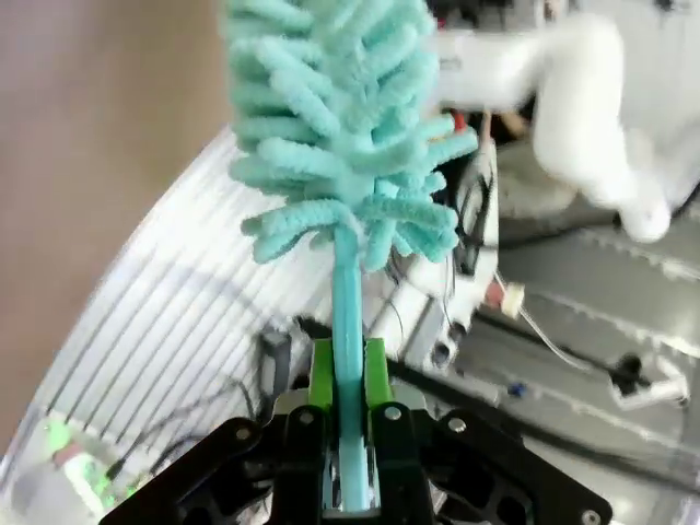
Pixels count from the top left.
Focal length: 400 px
The z-distance from the camera to the spot at column 687, row 259 is two hundred nineteen centimetres.
The depth offset of the spot at column 112, row 388 relative to the spot at column 316, row 214 is twenty-nine centimetres.
The spot at column 540, row 382 sits two hundred twenty-five centimetres from the camera.
The spot at column 85, row 350 sits thirty-seven centimetres from the camera.
The distance from the camera to the spot at column 665, row 391 is eighty-eight centimetres.
The distance from the camera to the spot at column 605, row 370 comes out to one hundred four centimetres.
